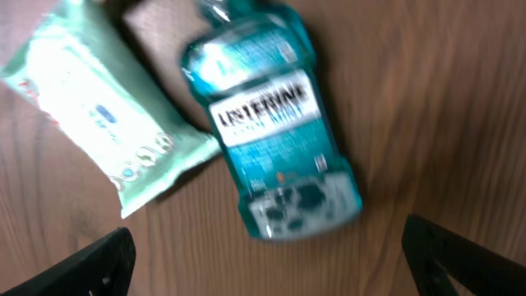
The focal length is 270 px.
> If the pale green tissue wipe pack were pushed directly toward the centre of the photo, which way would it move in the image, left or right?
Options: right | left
right
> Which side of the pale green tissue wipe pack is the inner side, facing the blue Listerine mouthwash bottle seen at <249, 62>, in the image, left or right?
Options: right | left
right
